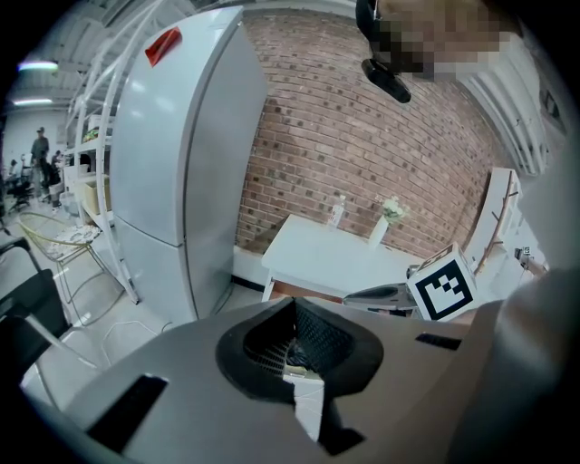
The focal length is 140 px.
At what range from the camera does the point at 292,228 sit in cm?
67.5

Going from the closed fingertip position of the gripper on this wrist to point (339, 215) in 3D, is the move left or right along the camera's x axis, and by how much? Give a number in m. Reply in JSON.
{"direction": "right", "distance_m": 0.266}

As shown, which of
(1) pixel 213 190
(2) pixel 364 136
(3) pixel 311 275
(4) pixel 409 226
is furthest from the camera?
(4) pixel 409 226

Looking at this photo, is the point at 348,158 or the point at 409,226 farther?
the point at 409,226

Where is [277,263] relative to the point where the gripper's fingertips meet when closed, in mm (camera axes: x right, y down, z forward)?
(-49, 38, 280)

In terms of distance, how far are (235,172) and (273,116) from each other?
0.453m

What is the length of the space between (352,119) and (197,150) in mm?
867

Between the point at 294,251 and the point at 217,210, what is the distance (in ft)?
1.373

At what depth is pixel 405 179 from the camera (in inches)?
29.64

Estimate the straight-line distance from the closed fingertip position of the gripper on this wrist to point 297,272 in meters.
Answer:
0.282

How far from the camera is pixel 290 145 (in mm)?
764

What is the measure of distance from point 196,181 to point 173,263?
0.311 metres

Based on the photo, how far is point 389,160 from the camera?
0.727m

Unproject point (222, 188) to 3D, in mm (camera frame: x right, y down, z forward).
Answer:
(-323, -204, 583)

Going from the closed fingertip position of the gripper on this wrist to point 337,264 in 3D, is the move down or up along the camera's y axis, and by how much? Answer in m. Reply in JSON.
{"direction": "down", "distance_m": 0.069}

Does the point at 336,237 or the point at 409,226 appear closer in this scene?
the point at 336,237

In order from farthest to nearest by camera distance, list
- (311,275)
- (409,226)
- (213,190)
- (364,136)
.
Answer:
1. (409,226)
2. (364,136)
3. (213,190)
4. (311,275)

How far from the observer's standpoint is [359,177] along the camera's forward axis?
2.591 feet

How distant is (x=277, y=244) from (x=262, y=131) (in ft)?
2.410

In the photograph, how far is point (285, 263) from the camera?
15.84 inches

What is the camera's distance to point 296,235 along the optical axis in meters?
0.629

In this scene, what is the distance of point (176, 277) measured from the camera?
0.442 m

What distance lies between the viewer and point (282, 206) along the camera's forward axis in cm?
90.5

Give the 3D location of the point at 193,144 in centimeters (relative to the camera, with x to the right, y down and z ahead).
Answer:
(-29.4, -26.1, 31.7)

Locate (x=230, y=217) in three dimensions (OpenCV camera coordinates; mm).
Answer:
(-370, -83, 784)

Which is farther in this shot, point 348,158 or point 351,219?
point 351,219

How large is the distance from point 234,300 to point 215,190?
86.7cm
